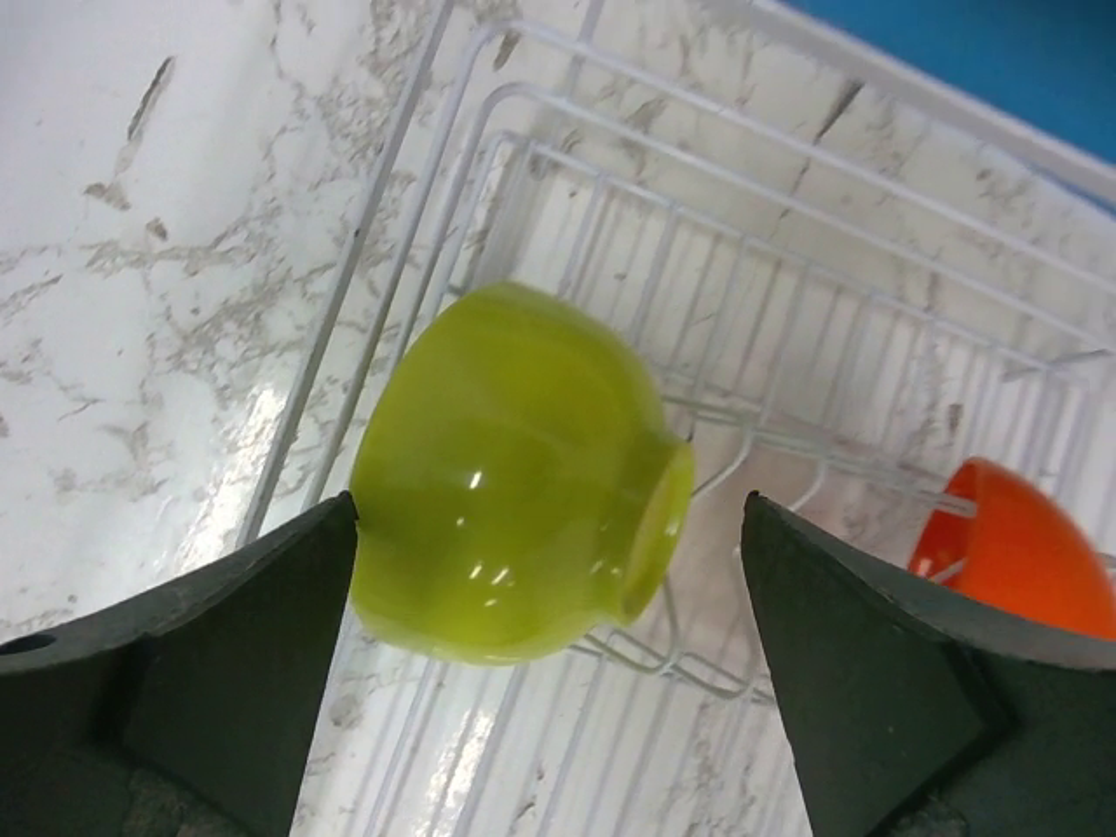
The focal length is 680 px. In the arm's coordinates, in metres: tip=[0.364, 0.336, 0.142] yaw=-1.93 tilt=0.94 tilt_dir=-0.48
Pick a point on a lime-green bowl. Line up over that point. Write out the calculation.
Lime-green bowl: pixel (520, 487)
Where the gripper would land: (544, 514)
Gap right in the picture ≈ -0.006 m
Gap up in the picture ≈ 0.006 m
Picture right, in the arm's axes = (cos(yaw), sin(yaw)) = (cos(-1.93), sin(-1.93)) = (-0.352, -0.936)
Picture up, in the arm's axes = (-sin(yaw), cos(yaw)) = (0.936, -0.352)
Move = gap right · picture right + gap up · picture up = -0.006 · (-0.352, -0.936) + 0.006 · (0.936, -0.352) = (0.008, 0.004) m
Goal = tip + move = (0.364, 0.336) + (0.008, 0.004) = (0.372, 0.340) m
Length of the move = √(0.008² + 0.004²) = 0.009 m
Lined up to begin with (within 0.02 m)? 0.009 < 0.02, so yes
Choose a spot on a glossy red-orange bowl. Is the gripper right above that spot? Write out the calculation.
Glossy red-orange bowl: pixel (1033, 565)
Where the gripper would land: (544, 514)
Gap right in the picture ≈ 0.136 m
Gap up in the picture ≈ -0.017 m
Picture right, in the arm's axes = (cos(yaw), sin(yaw)) = (cos(-1.93), sin(-1.93)) = (-0.352, -0.936)
Picture up, in the arm's axes = (-sin(yaw), cos(yaw)) = (0.936, -0.352)
Move = gap right · picture right + gap up · picture up = 0.136 · (-0.352, -0.936) + (-0.017) · (0.936, -0.352) = (-0.064, -0.121) m
Goal = tip + move = (0.364, 0.336) + (-0.064, -0.121) = (0.300, 0.215) m
Length of the move = √((-0.064)² + (-0.121)²) = 0.137 m
Lined up (within 0.02 m)? 0.137 ≥ 0.02, so no
